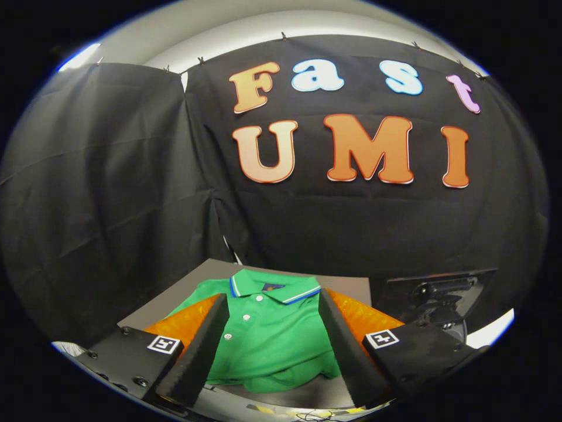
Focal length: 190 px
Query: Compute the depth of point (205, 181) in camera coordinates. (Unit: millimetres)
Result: Around 899 mm.
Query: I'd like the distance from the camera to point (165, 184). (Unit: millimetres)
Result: Estimated at 689 mm.
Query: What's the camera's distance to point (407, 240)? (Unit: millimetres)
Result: Its depth is about 722 mm.
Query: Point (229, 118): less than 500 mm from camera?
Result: no
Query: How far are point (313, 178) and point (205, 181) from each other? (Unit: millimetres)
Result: Looks like 537 mm.
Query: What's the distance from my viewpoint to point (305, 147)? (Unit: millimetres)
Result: Depth: 745 mm.
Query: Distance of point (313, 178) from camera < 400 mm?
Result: no
